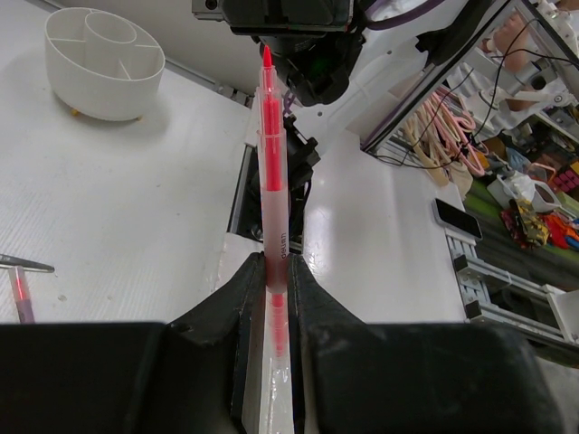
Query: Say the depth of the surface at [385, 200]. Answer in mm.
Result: 772 mm
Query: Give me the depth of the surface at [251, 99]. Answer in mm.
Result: 764 mm
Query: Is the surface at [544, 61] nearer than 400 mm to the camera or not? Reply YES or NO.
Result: NO
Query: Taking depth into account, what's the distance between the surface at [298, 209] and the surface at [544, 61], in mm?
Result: 565 mm
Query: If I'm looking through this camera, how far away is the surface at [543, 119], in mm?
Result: 3348 mm
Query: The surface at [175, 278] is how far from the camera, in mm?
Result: 449 mm
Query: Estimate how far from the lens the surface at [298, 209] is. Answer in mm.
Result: 616 mm
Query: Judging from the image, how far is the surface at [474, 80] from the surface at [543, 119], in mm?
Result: 2656 mm
